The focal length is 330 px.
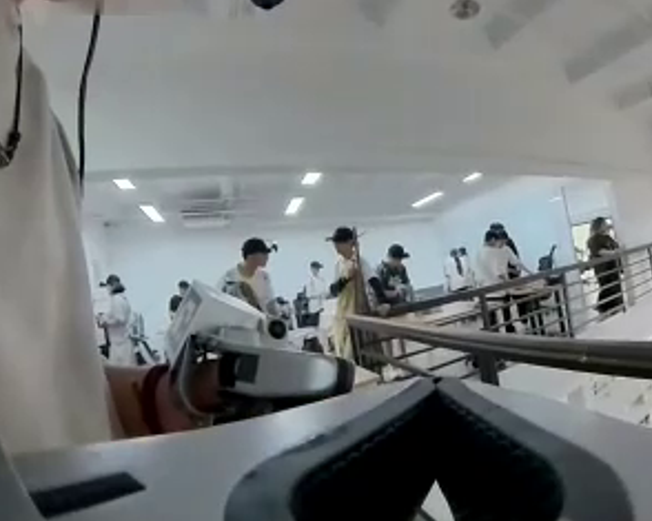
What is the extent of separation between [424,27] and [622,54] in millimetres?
2503

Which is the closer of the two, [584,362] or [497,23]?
[584,362]

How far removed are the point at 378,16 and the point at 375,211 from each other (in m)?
4.095

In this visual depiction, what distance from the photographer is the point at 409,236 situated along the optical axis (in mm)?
6306

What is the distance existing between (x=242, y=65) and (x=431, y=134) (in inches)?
67.26

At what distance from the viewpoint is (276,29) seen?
2.491 metres

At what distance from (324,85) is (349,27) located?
2.167 ft

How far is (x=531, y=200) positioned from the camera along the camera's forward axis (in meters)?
5.037

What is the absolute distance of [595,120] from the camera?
3.414 meters

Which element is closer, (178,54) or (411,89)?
(178,54)

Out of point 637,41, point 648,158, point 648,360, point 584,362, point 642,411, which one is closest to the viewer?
point 648,360

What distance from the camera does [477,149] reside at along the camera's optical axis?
293.4 centimetres

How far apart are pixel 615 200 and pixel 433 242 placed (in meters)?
3.437

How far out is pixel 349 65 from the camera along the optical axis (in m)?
2.631

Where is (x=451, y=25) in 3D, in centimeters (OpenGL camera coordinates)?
(110.4, 233.7, -266.4)

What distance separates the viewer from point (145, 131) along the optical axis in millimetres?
2283

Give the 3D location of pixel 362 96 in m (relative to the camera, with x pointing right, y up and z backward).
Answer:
(0.253, 1.384, -2.648)

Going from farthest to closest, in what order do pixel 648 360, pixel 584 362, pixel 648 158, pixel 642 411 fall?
pixel 648 158, pixel 642 411, pixel 584 362, pixel 648 360

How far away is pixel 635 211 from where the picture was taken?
3.897m

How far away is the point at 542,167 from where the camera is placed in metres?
3.198

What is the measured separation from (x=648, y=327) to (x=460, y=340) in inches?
172.88

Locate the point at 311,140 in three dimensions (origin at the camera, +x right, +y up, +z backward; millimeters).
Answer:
(-139, 913, -2545)

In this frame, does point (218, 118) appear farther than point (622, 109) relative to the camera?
No
